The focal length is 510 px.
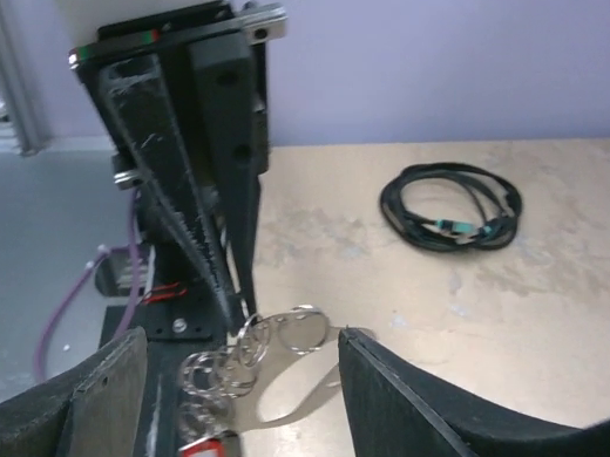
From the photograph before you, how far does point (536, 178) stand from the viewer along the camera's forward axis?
29.90 inches

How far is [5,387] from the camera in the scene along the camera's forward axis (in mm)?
459

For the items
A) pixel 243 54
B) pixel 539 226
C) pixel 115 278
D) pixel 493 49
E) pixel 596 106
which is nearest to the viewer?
pixel 243 54

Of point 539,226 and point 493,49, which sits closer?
point 539,226

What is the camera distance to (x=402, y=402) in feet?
0.280

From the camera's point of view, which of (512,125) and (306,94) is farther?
(512,125)

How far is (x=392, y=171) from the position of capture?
2.482ft

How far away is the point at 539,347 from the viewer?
545 millimetres

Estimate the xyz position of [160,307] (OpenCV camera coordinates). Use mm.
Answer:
(-157, 85, 535)

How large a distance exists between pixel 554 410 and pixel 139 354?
478mm

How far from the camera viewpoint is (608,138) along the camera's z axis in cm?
84.7

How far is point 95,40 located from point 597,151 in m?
0.825

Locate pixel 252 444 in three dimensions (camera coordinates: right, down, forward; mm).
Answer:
(-47, 191, 447)

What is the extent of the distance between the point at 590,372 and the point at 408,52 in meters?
0.469

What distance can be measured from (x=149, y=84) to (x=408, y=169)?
0.598m

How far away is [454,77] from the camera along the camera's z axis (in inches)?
30.79

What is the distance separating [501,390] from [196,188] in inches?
16.46

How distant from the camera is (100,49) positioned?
6.67 inches

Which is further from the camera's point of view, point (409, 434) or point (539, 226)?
point (539, 226)

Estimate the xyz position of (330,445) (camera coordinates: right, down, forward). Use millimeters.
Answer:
(21, 191, 452)

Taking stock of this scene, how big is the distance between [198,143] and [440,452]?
15.5 cm

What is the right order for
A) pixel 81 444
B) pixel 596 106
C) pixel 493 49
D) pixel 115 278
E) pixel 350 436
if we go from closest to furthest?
pixel 81 444, pixel 350 436, pixel 115 278, pixel 493 49, pixel 596 106

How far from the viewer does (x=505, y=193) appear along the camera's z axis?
72.1 centimetres
